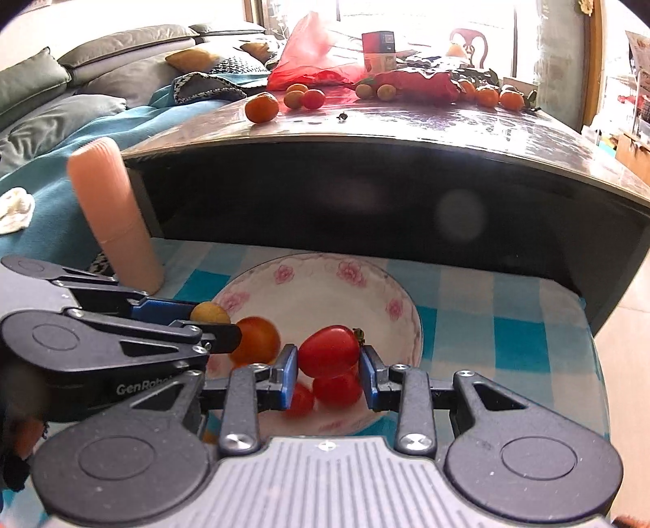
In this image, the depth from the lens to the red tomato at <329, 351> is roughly one hundred thirty-six millimetres.
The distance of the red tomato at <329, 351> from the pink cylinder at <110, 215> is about two hundred sixty millimetres.
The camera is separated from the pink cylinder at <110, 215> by two hundred forty-one millimetres.
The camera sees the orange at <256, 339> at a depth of two hundred eighteen millimetres.
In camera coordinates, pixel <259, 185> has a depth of two hundred ninety-four millimetres.
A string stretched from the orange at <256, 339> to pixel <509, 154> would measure two hundred forty-three millimetres.
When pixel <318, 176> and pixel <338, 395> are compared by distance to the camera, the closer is pixel <338, 395>.
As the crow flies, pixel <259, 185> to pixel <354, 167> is one hundred two millimetres.
